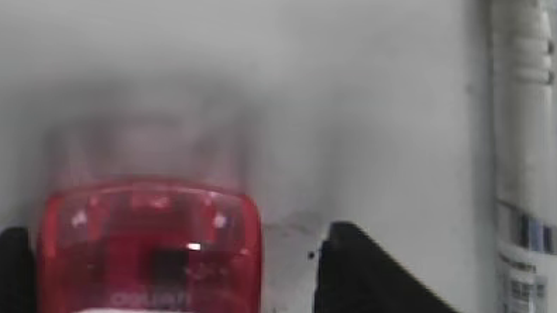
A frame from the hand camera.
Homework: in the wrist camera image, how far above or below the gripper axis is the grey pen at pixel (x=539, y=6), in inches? up: 1.7 inches
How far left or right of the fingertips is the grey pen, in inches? right: 2.2 inches
